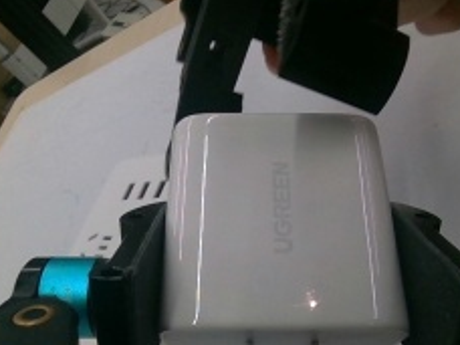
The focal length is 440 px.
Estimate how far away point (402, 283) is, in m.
0.09
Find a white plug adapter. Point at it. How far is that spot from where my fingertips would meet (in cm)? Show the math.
Where the fingertips would meet: at (273, 261), depth ≈ 11.4 cm
White plug adapter: at (281, 267), depth ≈ 8.3 cm
Ahead = object depth - fingertip depth = 8.3 - 11.4 = -3.1 cm
Right of the fingertips ≈ -0.1 cm
Down from the fingertips ≈ -0.1 cm
Distance = √(ahead² + right² + down²) = √((-3.1)² + (-0.1)² + (-0.1)²) = 3.1 cm
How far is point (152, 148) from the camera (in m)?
0.35
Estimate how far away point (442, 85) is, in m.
0.23
